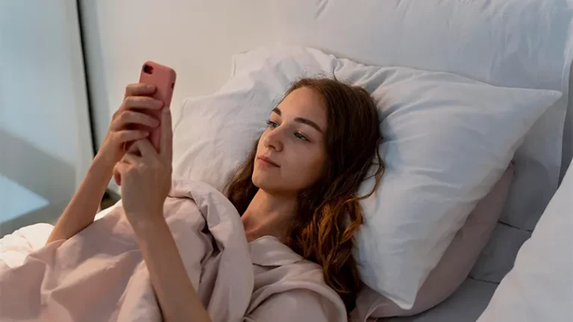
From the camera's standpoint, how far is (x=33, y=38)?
1826 mm

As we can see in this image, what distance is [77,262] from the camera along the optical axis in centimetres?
94

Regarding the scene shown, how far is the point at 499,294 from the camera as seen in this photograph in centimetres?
69

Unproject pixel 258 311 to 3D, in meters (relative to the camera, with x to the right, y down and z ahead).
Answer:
(-0.04, 0.24, 0.91)

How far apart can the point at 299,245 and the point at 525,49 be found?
1.71 ft

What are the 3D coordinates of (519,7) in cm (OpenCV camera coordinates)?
(40, -27, 100)

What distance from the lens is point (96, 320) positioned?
0.88m

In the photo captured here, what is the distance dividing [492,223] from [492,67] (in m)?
0.28

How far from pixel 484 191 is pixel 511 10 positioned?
0.32m

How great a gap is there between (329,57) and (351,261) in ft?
1.51

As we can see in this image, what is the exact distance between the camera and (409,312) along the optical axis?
3.31 ft

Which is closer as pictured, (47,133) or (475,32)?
(475,32)

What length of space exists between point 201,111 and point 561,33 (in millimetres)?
753

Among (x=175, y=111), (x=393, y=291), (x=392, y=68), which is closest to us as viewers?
(x=393, y=291)

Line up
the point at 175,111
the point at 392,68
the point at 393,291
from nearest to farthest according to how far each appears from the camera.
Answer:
the point at 393,291 < the point at 392,68 < the point at 175,111

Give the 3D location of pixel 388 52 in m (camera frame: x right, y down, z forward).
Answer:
(0.20, -0.22, 1.16)

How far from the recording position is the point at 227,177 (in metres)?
1.22

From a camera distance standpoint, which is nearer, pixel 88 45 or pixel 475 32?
pixel 475 32

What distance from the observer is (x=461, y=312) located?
1002 millimetres

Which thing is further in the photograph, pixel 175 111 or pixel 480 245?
pixel 175 111

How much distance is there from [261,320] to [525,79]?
61 centimetres

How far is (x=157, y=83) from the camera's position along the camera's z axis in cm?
84

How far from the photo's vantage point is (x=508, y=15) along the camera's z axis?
1.00 metres
